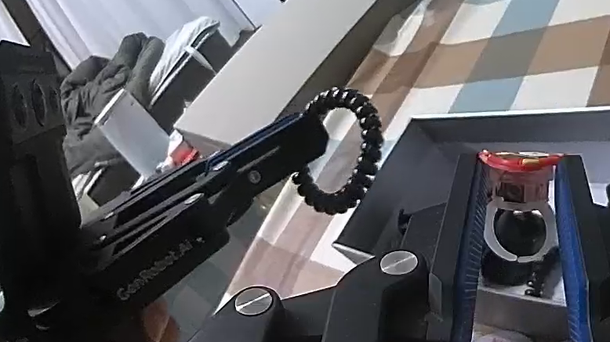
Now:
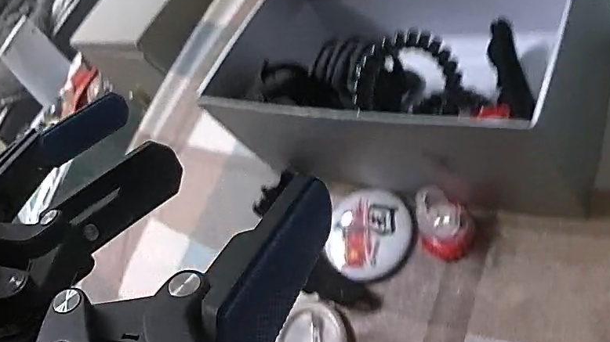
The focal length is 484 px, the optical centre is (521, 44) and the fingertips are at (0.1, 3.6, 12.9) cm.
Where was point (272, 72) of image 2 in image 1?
[407, 221]
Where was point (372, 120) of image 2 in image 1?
[513, 296]
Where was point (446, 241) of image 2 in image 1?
out of view
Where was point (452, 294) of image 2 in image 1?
out of view
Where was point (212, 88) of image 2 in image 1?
[346, 236]
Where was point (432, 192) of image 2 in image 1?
out of view
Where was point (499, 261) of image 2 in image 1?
out of view
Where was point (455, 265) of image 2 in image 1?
out of view
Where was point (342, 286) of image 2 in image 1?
out of view
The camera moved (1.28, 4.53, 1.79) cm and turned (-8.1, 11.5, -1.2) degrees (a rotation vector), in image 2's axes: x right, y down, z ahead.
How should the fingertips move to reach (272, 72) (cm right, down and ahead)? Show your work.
Same point in image 1: (407, 221)
Lens distortion: too large to triangulate
Depth ≈ 21.5 cm
Right of the camera ≈ -12.3 cm
Down from the camera ≈ 1.4 cm
From the fingertips = (right, down, depth) - fingertips = (-12.3, 1.4, 21.5) - (0.1, 3.6, 12.9) = (-12.4, -2.2, 8.6) cm
If I closed now, would that point be between the fingertips? no
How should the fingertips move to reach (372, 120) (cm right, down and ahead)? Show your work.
Same point in image 1: (513, 296)
Lens distortion: too large to triangulate
Depth ≈ 15.0 cm
Right of the camera ≈ -4.8 cm
Down from the camera ≈ 2.5 cm
From the fingertips = (right, down, depth) - fingertips = (-4.8, 2.5, 15.0) - (0.1, 3.6, 12.9) = (-4.9, -1.1, 2.1) cm
If I closed now, would that point be between the fingertips? no
